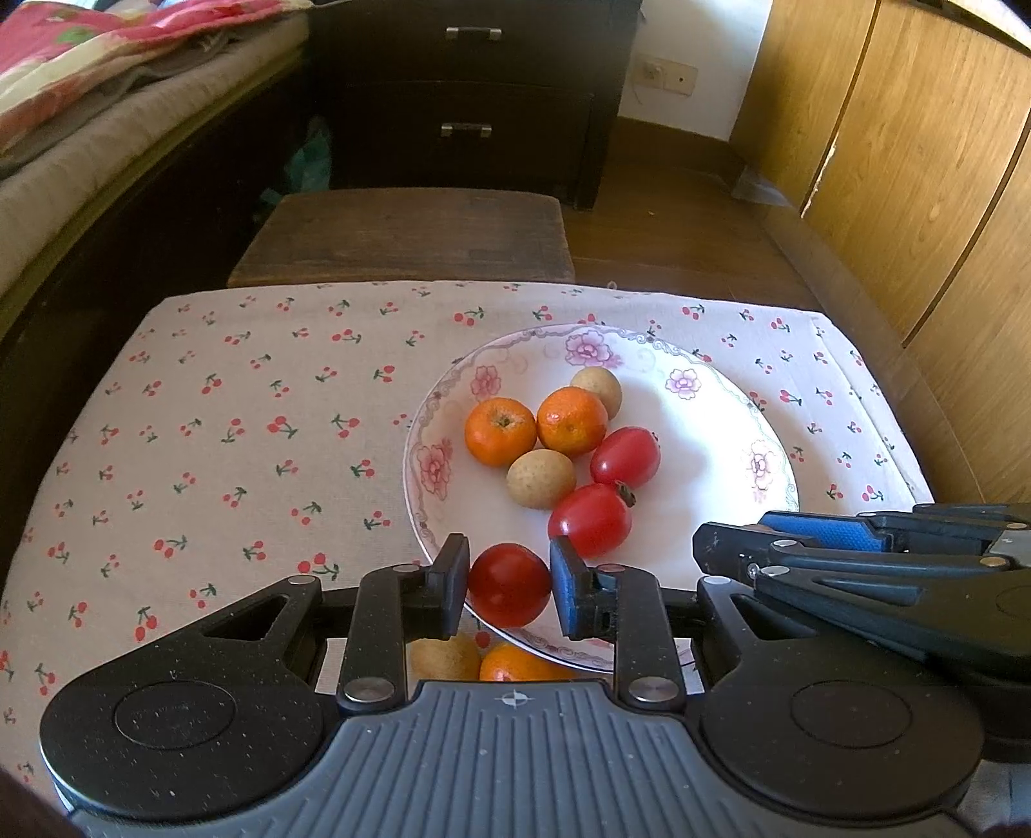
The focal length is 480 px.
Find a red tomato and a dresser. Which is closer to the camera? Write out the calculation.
Red tomato: pixel (510, 585), depth ≈ 14.1 cm
Dresser: pixel (471, 97), depth ≈ 70.6 cm
Comparison: 14.1 < 70.6
Closer: red tomato
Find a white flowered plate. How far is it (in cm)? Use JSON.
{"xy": [722, 413], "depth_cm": 24.4}
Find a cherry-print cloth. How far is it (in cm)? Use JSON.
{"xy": [226, 419], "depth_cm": 24.0}
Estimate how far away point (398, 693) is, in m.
0.059
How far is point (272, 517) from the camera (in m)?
0.208
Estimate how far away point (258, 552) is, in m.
0.196
